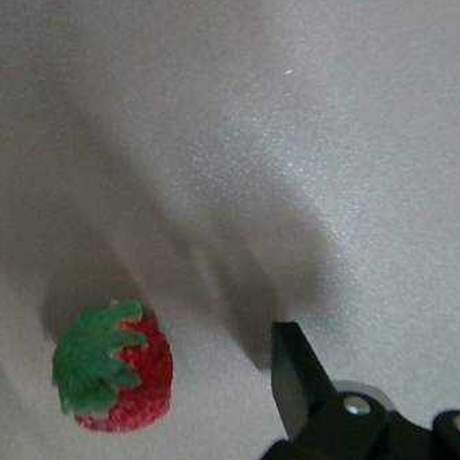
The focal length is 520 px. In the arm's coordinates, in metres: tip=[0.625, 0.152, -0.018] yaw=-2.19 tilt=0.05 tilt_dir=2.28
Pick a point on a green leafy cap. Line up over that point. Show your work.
Green leafy cap: at (115, 368)
Spot straight below the gripper: (122, 347)
Gap right in the picture ≈ 0.001 m
Gap up in the picture ≈ 0.016 m (measured in the arm's xy plane; from this camera angle, the point appears below the landing spot)
Picture right, in the arm's axes = (cos(yaw), sin(yaw)) = (cos(-2.19), sin(-2.19)) = (-0.580, -0.814)
Picture up, in the arm's axes = (-sin(yaw), cos(yaw)) = (0.814, -0.580)
Move = gap right × picture right + gap up × picture up = 0.001 × (-0.580, -0.814) + 0.016 × (0.814, -0.580) = (0.012, -0.010) m
Target = tip + move = (0.625, 0.152) + (0.012, -0.010) = (0.637, 0.142) m
Length of the move = √(0.012² + (-0.010)²) = 0.016 m
Lined up before moving (within 0.02 m)? 0.016 < 0.02, so yes
